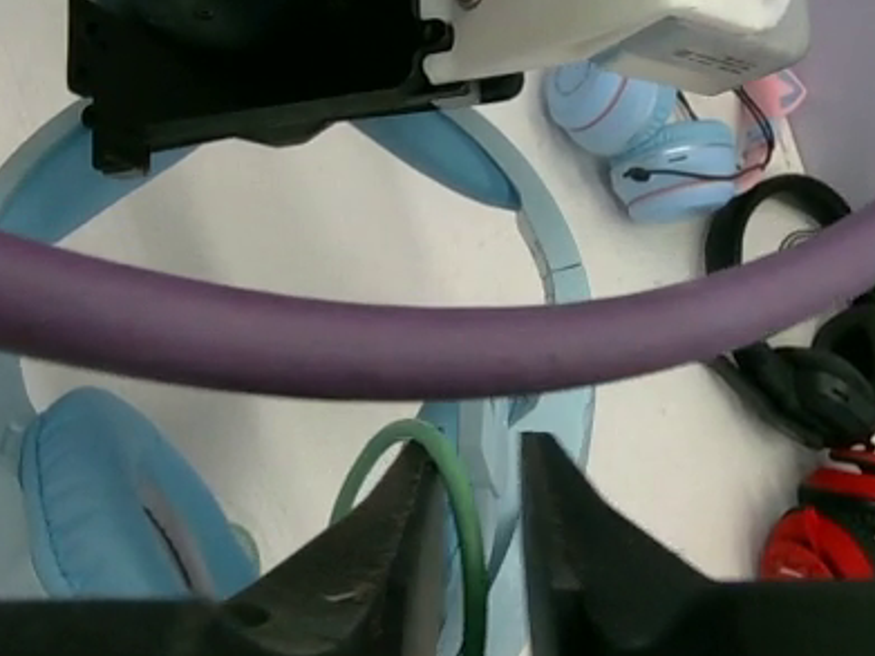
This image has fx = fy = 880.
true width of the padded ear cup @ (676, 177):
3.1 inches
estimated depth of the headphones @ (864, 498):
23.1 inches
